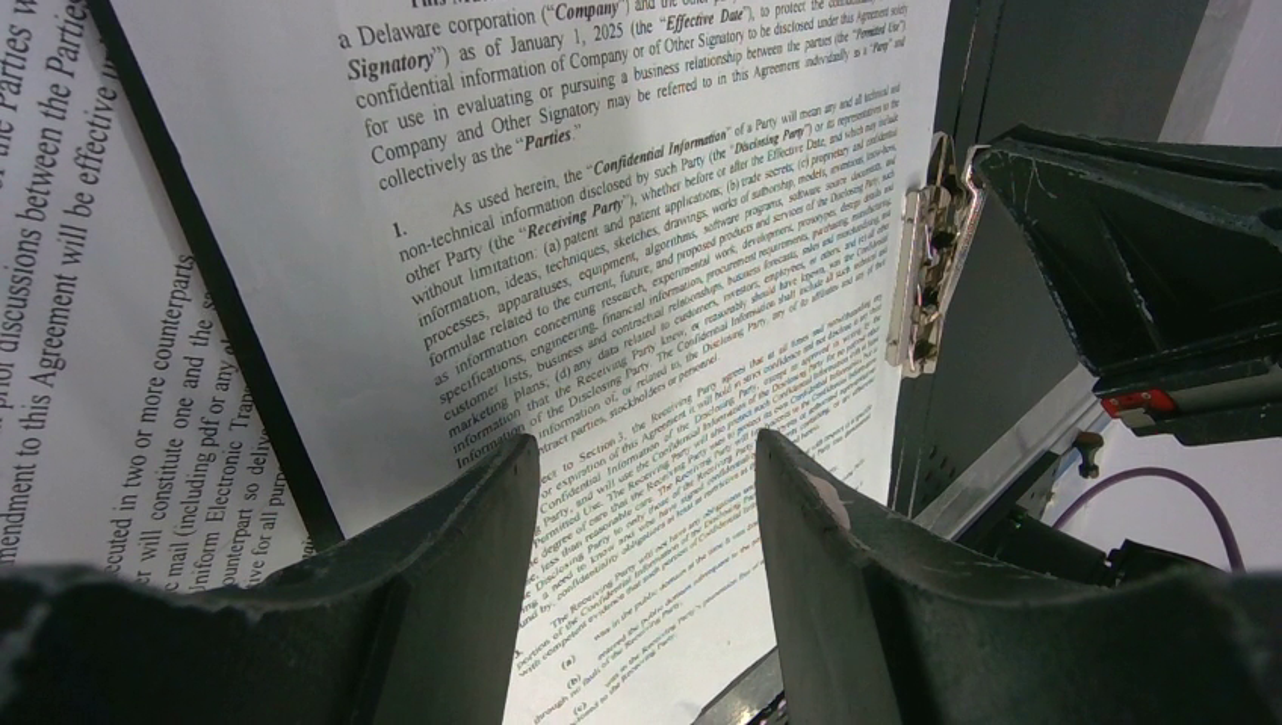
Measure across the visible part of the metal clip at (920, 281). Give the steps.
Actual size ≈ 7.5 cm
Opposite edges: (895, 364), (955, 166)
Size in pixels = √((955 - 895)² + (364 - 166)²) = 207 px
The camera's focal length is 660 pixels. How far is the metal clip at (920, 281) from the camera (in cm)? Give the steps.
Depth = focal length × actual size / size in pixels = 660 × 7.5 / 207 = 23.9 cm
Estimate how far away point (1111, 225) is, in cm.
19.4
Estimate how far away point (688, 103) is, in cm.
14.9
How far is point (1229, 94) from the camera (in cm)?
49.2
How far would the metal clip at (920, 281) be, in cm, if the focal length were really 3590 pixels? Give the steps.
Depth = focal length × actual size / size in pixels = 3590 × 7.5 / 207 = 130.1 cm
